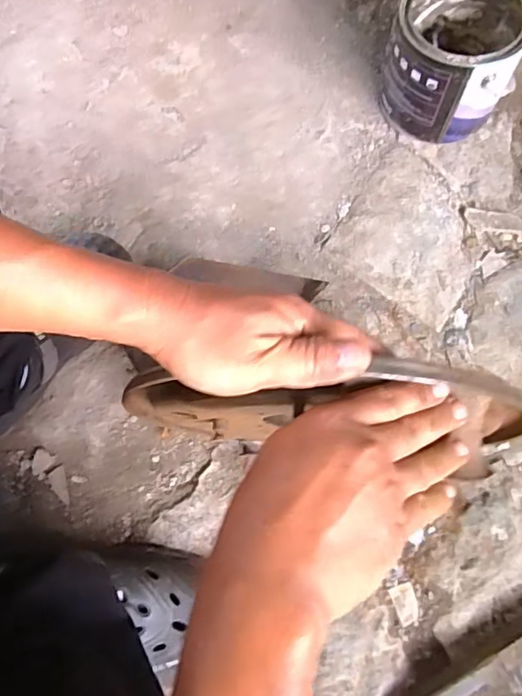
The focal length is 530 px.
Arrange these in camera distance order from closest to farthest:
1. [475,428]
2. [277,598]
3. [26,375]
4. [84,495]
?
1. [277,598]
2. [475,428]
3. [26,375]
4. [84,495]

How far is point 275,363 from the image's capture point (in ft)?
0.901

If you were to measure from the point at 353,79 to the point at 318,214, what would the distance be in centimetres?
21.1

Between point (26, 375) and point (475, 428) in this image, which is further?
point (26, 375)

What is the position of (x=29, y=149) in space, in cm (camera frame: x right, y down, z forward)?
(-30.4, -26.0, 65.7)

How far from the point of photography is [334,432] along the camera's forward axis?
0.275 m

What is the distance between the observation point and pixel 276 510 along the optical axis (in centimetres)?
25.3

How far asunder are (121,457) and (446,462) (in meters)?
0.407

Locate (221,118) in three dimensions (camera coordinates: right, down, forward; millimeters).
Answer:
(-55, -321, 704)

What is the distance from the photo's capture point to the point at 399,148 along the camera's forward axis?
2.254 ft

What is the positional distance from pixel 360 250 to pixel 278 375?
0.425m

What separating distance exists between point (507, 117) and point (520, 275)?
0.224 metres

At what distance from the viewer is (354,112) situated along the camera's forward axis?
0.702 metres

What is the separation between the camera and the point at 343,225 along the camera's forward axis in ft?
2.204

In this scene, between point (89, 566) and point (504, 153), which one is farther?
point (504, 153)

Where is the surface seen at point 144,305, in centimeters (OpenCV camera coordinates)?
(-6.1, -2.3, 27.4)

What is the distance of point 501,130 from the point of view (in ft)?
2.286

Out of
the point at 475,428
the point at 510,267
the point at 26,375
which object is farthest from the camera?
the point at 510,267

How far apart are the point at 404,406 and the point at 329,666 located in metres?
0.402

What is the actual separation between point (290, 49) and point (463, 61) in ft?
0.896

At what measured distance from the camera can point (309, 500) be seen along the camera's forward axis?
25.5 cm

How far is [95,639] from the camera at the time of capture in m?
0.435

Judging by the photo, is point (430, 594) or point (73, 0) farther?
point (73, 0)
